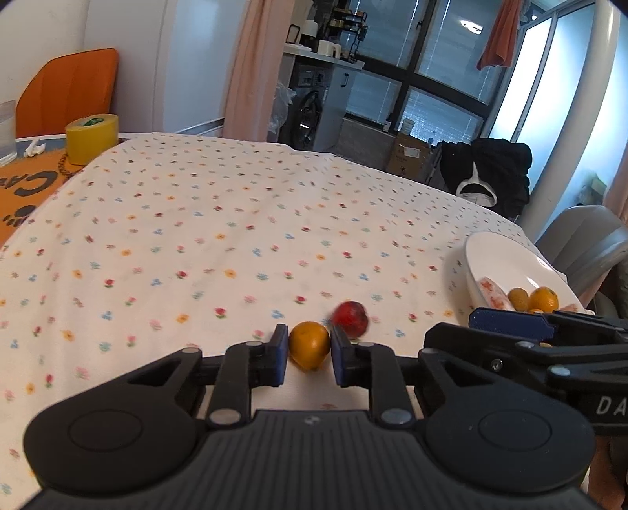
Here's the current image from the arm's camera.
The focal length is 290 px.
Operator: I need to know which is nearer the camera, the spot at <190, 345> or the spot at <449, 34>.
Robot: the spot at <190, 345>
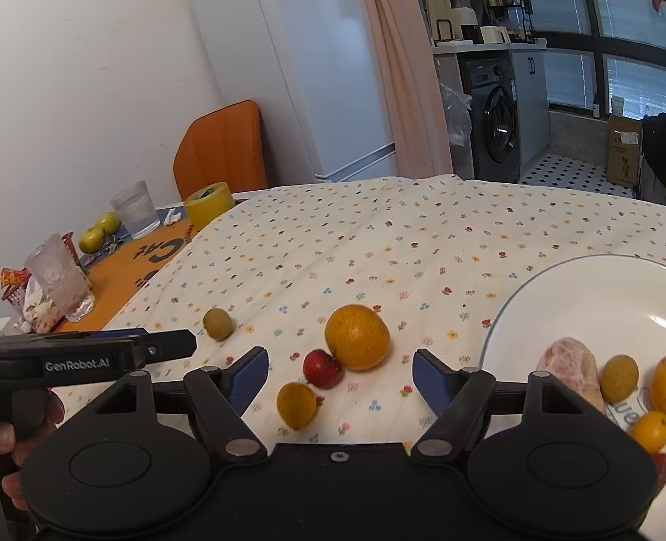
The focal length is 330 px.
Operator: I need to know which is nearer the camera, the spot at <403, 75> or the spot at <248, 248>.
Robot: the spot at <248, 248>
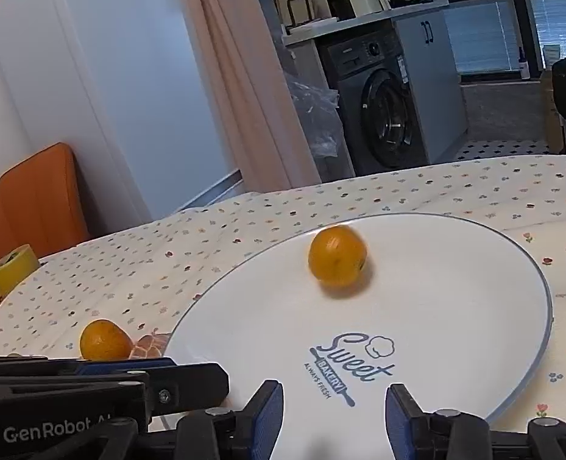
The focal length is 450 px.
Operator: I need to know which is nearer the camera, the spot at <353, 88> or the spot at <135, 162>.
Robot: the spot at <135, 162>
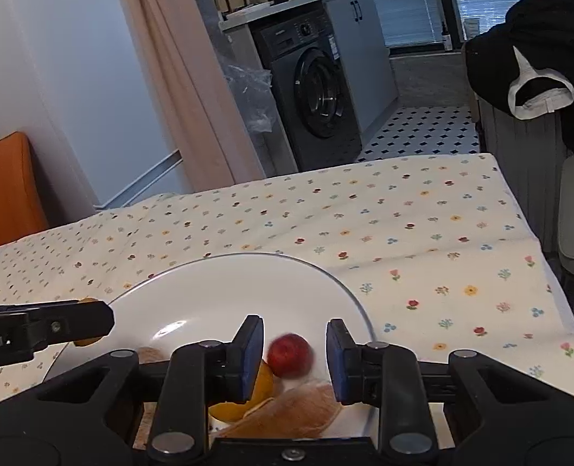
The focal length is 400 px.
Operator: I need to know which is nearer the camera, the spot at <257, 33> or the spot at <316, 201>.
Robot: the spot at <316, 201>
